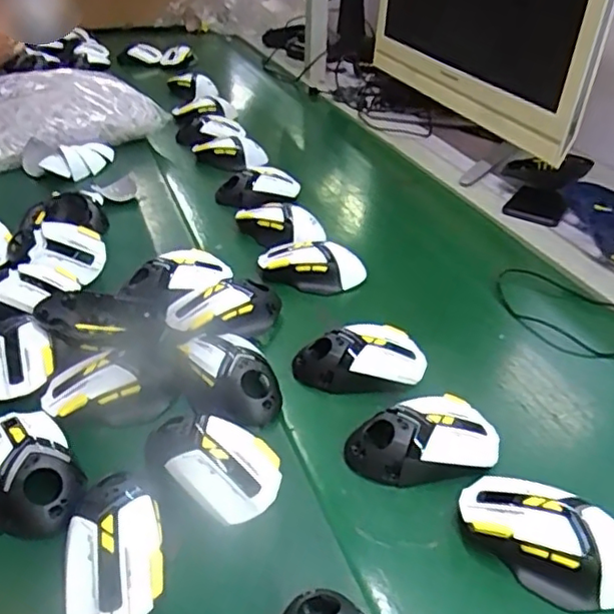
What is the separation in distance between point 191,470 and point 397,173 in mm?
747

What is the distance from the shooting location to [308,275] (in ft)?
2.236

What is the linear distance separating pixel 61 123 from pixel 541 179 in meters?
0.742

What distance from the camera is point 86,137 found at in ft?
3.173

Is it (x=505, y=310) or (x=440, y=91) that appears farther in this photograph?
(x=440, y=91)

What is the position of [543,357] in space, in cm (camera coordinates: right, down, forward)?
(23.4, 5.0, 61.2)

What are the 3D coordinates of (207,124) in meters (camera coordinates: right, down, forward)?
(-0.176, -0.323, 1.068)

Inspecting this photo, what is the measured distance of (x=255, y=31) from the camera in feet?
6.003

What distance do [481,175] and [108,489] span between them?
2.520 ft

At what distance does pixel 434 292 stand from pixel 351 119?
62.1 centimetres

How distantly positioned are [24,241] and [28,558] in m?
0.376

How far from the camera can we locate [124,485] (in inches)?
16.36

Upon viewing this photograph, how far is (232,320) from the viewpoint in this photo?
0.592 metres

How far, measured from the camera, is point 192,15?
6.397 feet

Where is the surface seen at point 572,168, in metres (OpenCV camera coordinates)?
(0.370, -0.193, 0.870)

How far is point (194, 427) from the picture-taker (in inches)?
18.25

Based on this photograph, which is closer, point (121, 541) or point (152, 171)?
point (121, 541)

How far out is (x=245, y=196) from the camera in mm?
854

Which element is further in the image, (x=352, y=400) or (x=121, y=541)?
(x=352, y=400)

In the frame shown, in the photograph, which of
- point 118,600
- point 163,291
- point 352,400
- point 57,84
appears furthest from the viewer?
point 57,84

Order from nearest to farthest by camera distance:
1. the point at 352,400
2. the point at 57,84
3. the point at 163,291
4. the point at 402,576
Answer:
the point at 402,576
the point at 352,400
the point at 163,291
the point at 57,84

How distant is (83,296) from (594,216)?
59.9cm

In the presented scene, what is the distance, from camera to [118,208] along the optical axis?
82.0 centimetres
